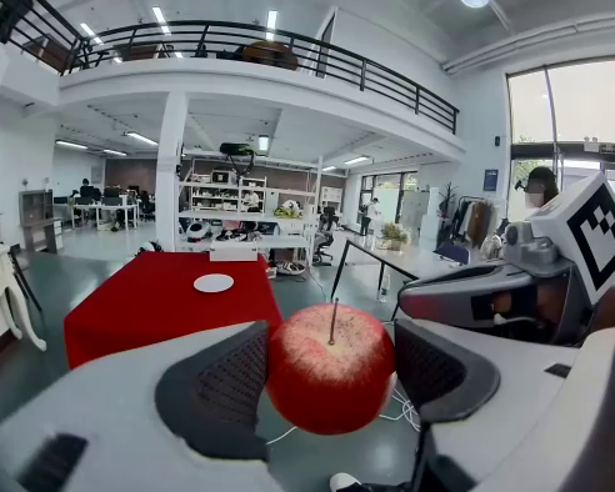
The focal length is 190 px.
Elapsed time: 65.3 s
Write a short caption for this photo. A gripper holds a red apple near a red-covered table with a white plate in a spacious workspace.
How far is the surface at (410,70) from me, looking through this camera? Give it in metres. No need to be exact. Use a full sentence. From the viewpoint of this photo, the surface at (410,70) is 2.5 m away.
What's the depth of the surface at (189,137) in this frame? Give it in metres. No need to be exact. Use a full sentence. In this image, the depth of the surface at (189,137) is roughly 3.9 m.
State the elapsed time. 65.3 s
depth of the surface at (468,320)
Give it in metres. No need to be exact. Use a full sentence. The z-distance from the camera to the surface at (468,320) is 0.1 m.
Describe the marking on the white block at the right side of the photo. It has a black and white square pattern that looks like a fiducial marker.
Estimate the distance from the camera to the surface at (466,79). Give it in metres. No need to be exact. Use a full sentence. Along the camera's viewing axis, the surface at (466,79) is 2.5 m out.
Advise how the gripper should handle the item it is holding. Hold the apple with gentle, even pressure so that it doesn't bruise or slip.
